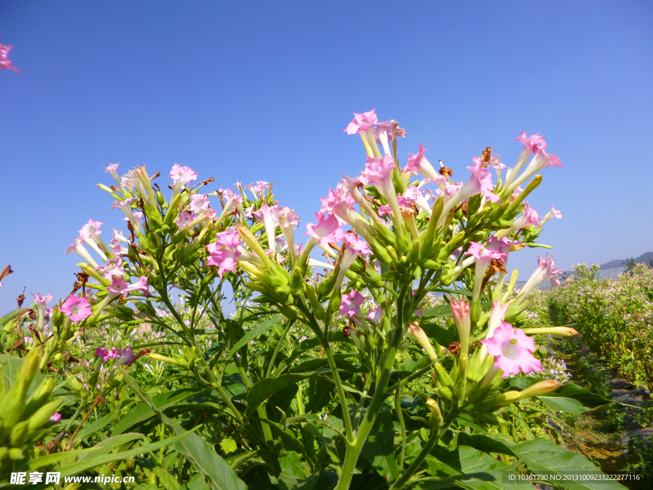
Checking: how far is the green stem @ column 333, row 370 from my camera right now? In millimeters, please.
Around 276 mm.
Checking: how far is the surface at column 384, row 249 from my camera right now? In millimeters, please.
Around 288 mm.
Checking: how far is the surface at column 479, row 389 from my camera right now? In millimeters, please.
Around 258 mm.
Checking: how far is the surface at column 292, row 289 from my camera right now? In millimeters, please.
Around 284 mm.
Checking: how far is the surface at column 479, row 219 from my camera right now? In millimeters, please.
Around 312 mm.
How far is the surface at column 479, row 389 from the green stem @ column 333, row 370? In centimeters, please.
Around 9.5 cm, point to point.
